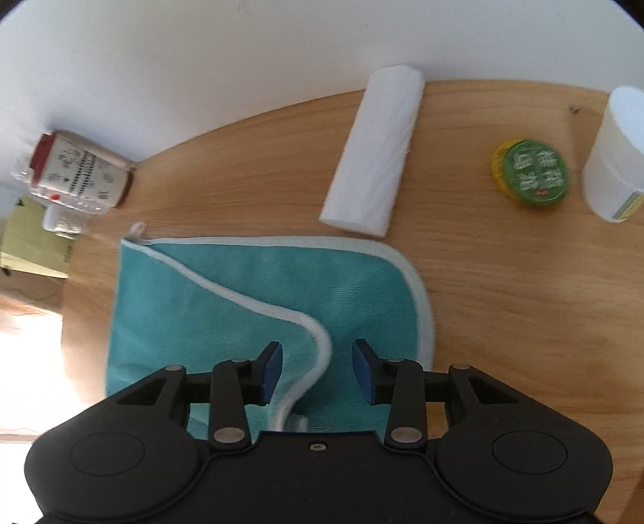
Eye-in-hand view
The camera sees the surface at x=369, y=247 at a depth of 16.3 cm.
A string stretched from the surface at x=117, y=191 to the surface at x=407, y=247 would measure 44.2 cm.
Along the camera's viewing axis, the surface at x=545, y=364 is 10.6 cm out.
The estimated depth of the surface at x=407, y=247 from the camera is 15.5 cm.
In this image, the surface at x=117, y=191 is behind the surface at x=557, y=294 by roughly 27.5 cm.
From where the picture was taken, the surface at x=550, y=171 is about 10.2 cm away.
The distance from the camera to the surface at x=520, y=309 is 11.8 cm.
